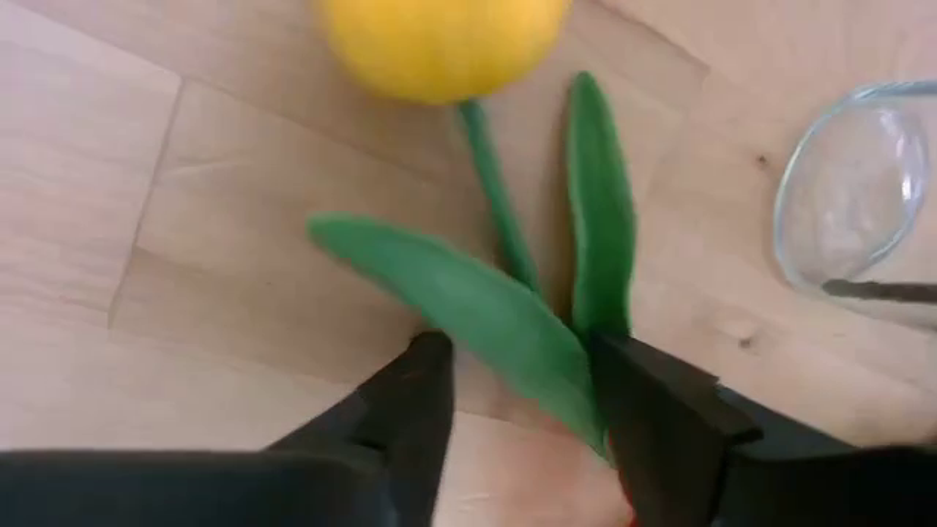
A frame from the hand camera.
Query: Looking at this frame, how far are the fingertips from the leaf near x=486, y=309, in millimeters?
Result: 27 mm away.
